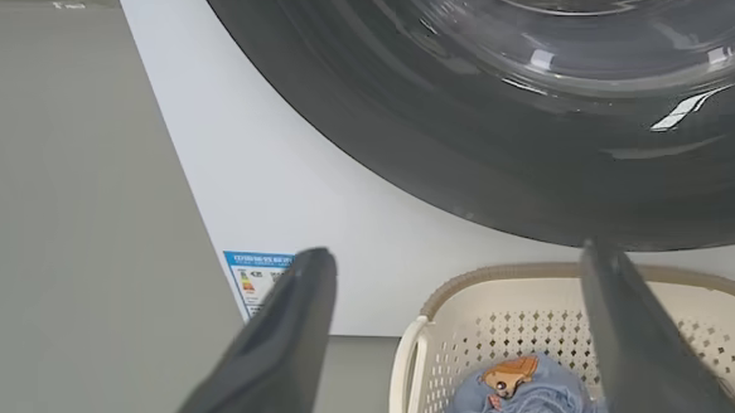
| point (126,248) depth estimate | 0.76m |
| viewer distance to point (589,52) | 0.38m |
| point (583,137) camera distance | 0.38m |
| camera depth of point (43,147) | 0.91m |
